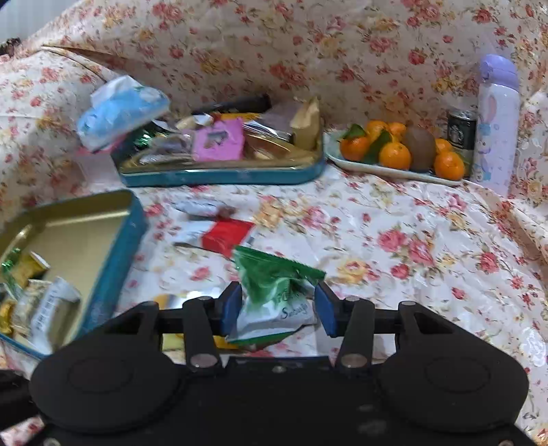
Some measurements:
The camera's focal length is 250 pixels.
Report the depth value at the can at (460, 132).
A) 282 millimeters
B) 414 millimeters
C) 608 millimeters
A) 282 millimeters
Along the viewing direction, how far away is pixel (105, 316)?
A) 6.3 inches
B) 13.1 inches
A) 6.3 inches
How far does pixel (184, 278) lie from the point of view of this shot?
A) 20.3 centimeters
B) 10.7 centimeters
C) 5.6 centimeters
A) 20.3 centimeters
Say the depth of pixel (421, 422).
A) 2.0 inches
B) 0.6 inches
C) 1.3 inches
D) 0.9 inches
C) 1.3 inches
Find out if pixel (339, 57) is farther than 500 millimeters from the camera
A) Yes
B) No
B) No
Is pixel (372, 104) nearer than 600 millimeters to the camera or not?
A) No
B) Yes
B) Yes
